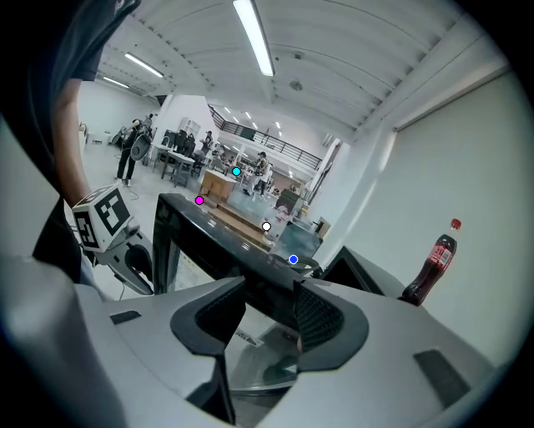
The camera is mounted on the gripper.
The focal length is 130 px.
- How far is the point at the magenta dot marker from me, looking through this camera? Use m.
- About 2.48 m.
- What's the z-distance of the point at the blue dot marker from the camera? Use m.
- It's roughly 1.35 m from the lens.
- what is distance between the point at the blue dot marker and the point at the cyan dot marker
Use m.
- About 2.67 m apart.
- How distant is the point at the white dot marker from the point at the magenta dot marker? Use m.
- I get 1.54 m.
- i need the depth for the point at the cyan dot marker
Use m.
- 3.13 m, roughly.
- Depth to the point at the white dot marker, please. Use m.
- I'd say 2.30 m.
